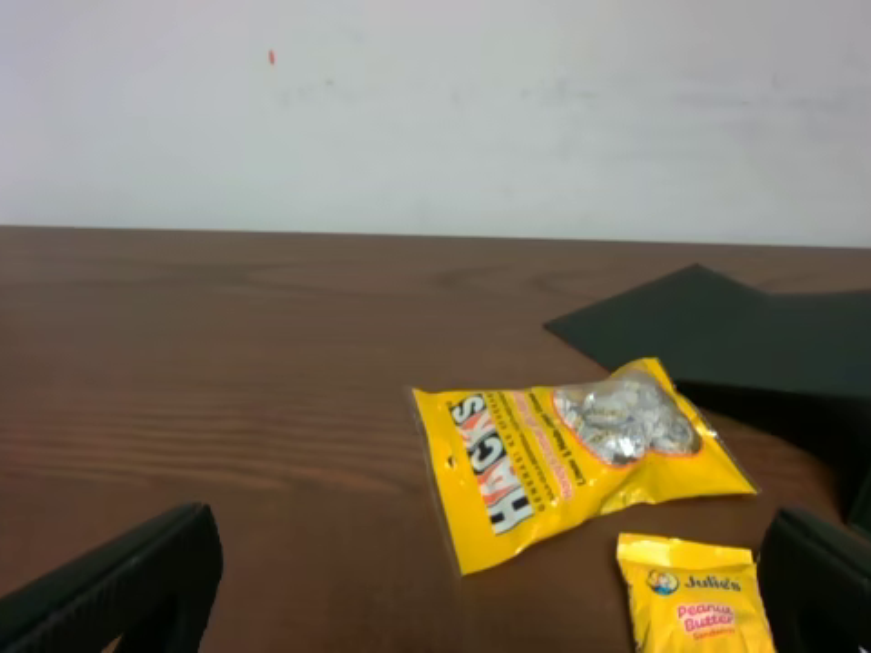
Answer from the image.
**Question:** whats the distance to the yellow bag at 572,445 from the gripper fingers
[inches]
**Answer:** The distance separating the yellow bag at 572,445 from the fingertips is 8.5 inches.

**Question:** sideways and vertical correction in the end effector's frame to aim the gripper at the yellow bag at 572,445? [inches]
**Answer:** Aligning the claw with the yellow bag at 572,445 in the gripper's frame takes 1.8 inches to the right and 4.6 inches down.

